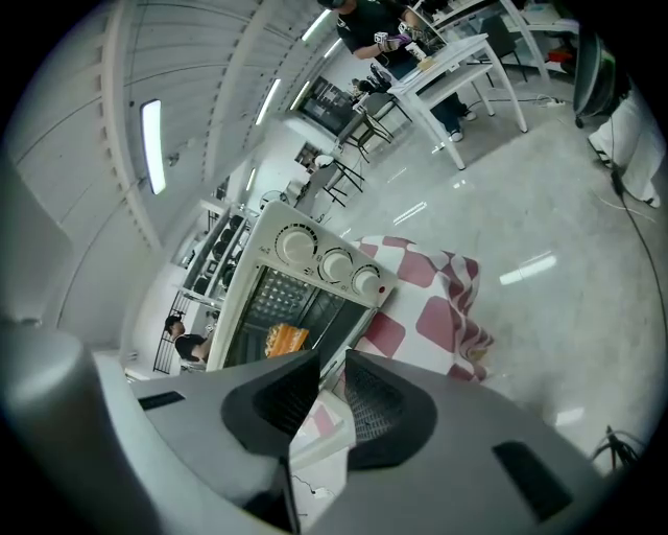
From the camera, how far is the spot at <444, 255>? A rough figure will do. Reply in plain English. The distance between the lens and the spot at <444, 255> is 0.31 meters.
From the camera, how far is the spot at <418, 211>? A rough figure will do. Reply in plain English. The distance between the lens and the spot at <418, 211> is 1.27 meters.
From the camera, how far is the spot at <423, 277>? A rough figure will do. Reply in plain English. The distance between the lens and the spot at <423, 277> is 0.26 meters.
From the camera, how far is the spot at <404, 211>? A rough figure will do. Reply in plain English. The distance between the lens and the spot at <404, 211> is 1.42 meters.
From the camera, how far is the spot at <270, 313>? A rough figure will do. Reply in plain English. The distance between the lens and the spot at <270, 313> is 0.47 meters.
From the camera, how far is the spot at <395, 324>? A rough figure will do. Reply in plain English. The distance between the lens and the spot at <395, 324> is 0.27 meters.
